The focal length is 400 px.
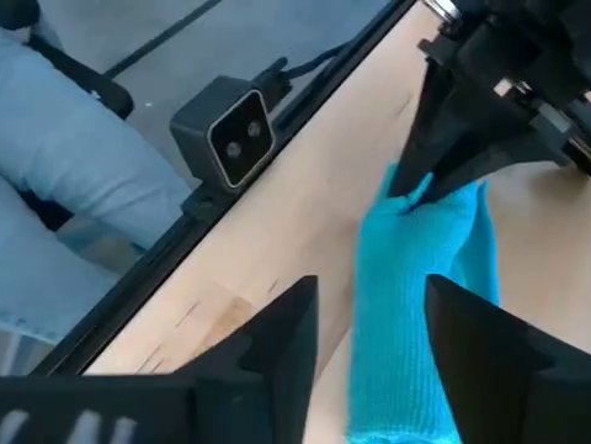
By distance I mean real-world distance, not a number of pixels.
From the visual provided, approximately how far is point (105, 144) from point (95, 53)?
46.01 inches

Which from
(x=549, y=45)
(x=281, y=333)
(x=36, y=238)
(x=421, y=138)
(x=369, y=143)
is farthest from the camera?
(x=36, y=238)

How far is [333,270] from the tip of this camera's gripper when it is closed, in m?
0.10

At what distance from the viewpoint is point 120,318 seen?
0.20 m

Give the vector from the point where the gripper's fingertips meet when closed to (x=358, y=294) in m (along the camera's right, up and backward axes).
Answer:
(0.008, -0.015, -0.079)

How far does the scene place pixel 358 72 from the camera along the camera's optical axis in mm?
293

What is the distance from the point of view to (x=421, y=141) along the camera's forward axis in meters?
0.18

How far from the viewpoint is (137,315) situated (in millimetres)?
204

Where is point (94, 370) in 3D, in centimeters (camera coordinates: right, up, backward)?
(-9.2, -6.8, -19.2)

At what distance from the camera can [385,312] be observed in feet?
0.56

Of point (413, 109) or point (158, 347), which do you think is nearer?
point (158, 347)

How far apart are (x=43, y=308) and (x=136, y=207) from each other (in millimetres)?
143

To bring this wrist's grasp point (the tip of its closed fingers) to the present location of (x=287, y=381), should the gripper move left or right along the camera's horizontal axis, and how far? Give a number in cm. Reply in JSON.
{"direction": "left", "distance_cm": 2.4}

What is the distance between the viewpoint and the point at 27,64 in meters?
0.52

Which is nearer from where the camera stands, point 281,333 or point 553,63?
point 281,333

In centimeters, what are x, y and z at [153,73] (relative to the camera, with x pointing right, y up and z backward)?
(-46.5, 49.1, -136.9)

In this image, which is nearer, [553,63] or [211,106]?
[553,63]

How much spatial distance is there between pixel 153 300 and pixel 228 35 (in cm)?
145.0

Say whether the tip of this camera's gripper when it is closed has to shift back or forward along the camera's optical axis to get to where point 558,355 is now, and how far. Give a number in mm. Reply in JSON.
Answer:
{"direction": "back", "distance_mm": 50}

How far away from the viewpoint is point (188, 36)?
1.48 m

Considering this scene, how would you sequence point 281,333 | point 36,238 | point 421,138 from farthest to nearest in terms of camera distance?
1. point 36,238
2. point 421,138
3. point 281,333

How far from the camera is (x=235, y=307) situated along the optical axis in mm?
198

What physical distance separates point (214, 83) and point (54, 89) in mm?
388

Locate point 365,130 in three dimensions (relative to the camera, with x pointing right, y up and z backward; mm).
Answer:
(46, 60, -258)

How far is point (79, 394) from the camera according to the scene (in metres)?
0.04

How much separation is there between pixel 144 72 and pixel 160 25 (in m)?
0.27
